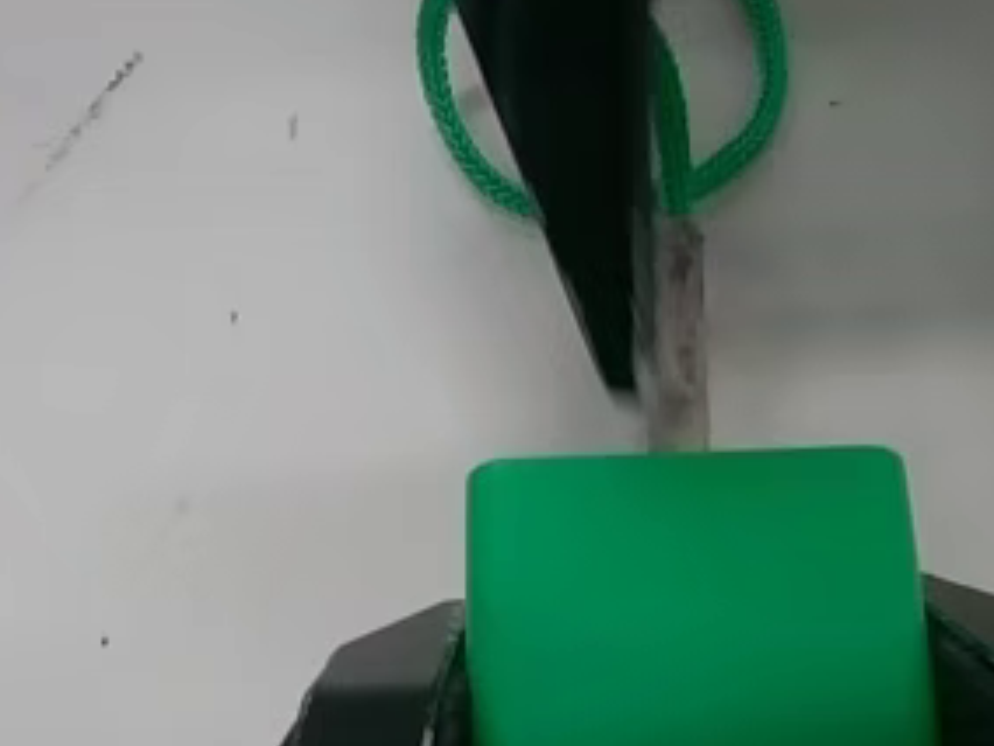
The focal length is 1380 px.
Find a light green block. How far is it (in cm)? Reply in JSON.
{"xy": [694, 628], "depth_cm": 8.2}
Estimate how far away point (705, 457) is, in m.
0.085
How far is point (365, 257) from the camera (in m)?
0.126
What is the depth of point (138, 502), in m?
0.118
